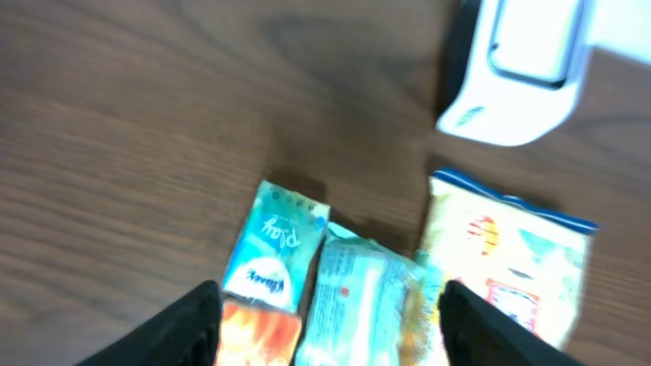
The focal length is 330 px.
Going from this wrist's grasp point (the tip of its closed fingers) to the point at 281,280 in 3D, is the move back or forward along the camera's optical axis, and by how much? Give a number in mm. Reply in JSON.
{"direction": "forward", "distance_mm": 114}

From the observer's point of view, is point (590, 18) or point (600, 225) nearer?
point (590, 18)

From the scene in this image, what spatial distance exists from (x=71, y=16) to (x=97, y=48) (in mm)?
32

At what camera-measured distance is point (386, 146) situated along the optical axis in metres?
0.277

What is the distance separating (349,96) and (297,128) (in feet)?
0.178

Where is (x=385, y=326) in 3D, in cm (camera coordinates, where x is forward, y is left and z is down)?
(20.2, -3.5, 8.8)

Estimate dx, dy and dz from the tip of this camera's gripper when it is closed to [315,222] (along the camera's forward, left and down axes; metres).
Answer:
(0.126, 0.007, -0.008)

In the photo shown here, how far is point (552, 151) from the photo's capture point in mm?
311

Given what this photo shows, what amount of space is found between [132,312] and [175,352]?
0.175 m

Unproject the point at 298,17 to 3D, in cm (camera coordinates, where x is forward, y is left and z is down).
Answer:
(28.6, 2.6, -14.4)

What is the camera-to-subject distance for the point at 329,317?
21.1cm

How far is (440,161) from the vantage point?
0.284 metres

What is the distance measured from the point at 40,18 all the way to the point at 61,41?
0.023m

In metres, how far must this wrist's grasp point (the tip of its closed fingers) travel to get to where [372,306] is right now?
0.122

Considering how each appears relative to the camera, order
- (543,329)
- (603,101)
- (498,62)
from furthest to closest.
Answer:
1. (603,101)
2. (498,62)
3. (543,329)

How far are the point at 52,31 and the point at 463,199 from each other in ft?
1.075

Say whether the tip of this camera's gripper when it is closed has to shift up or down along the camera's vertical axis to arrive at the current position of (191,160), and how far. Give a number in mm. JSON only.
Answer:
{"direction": "up", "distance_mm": 51}

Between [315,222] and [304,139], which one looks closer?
[315,222]

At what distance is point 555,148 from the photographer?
0.312m

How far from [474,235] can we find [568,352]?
0.148m

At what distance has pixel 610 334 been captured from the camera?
0.281 metres

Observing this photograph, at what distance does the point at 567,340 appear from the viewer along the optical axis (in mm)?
272

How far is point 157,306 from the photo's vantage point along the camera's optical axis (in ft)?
0.717

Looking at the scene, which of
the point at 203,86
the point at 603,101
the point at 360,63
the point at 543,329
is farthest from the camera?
the point at 603,101

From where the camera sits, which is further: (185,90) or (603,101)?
(603,101)

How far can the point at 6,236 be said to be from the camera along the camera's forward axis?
0.210m

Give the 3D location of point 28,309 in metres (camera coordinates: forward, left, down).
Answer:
(0.205, 0.187, 0.079)
